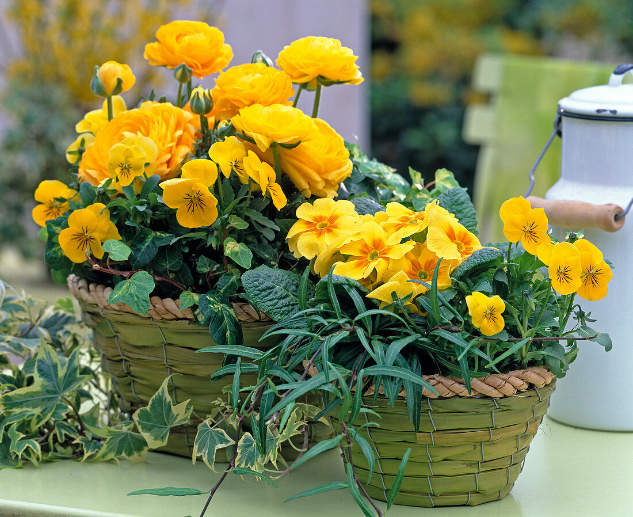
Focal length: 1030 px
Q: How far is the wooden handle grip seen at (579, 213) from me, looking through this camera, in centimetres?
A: 96.4
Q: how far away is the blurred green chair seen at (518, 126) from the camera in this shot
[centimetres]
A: 229.5
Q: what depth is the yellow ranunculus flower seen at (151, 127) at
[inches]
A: 37.3
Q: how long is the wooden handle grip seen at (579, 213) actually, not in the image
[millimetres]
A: 89
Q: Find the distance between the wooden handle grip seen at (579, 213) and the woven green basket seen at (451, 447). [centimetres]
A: 26.7
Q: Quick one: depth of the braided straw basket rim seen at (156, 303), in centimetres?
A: 91.4
